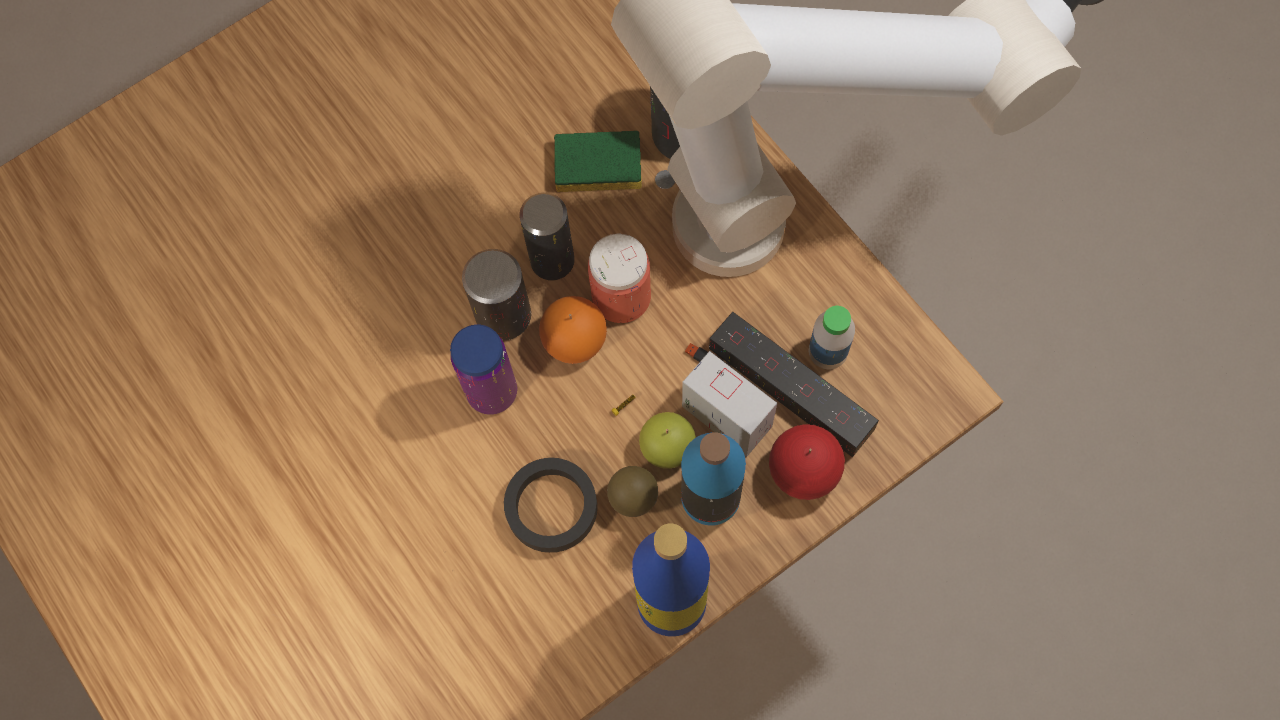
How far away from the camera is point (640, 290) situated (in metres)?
1.63

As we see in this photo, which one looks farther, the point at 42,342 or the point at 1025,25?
the point at 42,342

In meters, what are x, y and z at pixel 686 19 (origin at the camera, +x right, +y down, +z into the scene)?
(0.041, -0.298, 1.266)

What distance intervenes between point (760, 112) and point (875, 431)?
1.30 metres

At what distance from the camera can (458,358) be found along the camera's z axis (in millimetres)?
1539

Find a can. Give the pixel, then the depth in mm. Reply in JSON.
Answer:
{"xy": [497, 292], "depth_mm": 1587}

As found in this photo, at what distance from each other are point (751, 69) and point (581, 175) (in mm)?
482

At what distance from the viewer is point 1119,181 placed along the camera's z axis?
2751 mm

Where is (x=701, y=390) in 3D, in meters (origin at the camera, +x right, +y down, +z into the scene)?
(0.067, 0.033, 1.579)

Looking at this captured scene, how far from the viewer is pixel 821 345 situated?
1.62 meters

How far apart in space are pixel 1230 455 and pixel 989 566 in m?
0.48

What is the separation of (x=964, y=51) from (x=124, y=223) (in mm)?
1019

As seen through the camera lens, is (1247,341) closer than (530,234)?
No

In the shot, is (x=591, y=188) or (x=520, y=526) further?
(x=591, y=188)

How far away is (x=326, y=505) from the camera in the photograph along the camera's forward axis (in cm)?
163.6

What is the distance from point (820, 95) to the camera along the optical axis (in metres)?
2.83

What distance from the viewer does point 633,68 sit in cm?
182.0

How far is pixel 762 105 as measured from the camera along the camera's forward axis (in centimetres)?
282.6
